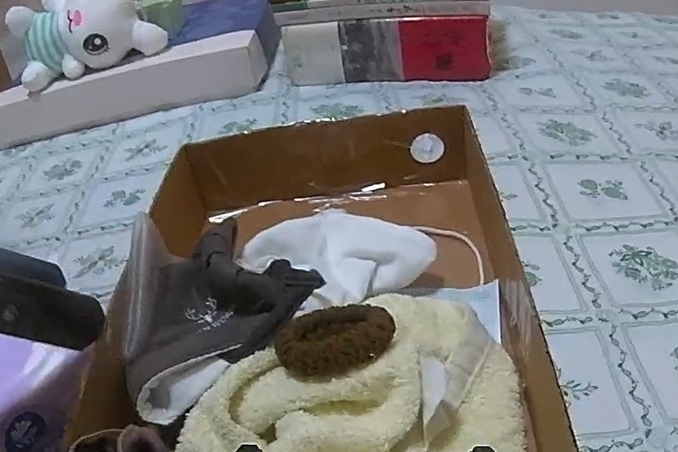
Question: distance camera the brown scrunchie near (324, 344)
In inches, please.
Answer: The brown scrunchie near (324, 344) sits about 10.3 in away.

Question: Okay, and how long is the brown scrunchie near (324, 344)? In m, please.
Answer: Best guess, 0.055 m.

